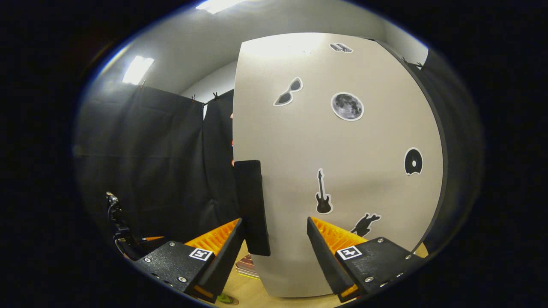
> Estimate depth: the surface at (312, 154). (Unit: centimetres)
13
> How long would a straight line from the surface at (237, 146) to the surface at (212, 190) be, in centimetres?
68
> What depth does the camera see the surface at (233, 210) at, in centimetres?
69
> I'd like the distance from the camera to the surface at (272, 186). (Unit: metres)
0.14
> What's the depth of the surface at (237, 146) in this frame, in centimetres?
16
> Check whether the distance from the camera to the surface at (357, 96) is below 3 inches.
no
